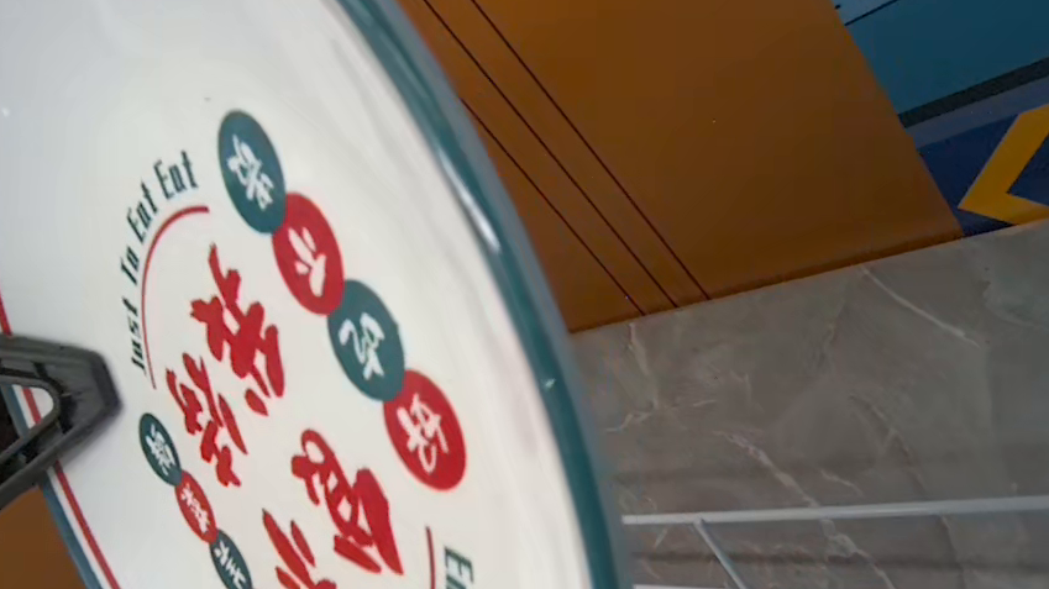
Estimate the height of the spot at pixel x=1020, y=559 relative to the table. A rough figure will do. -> Approx. 0 inches
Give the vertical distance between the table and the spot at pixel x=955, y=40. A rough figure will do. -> Approx. 4 inches
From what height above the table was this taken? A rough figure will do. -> Approx. 14 inches
